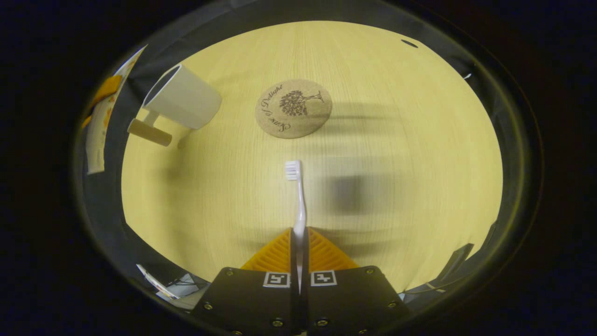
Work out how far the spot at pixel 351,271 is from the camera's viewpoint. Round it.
7 cm

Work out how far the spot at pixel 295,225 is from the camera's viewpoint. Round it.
16 cm

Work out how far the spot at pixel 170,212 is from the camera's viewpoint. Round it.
22 cm

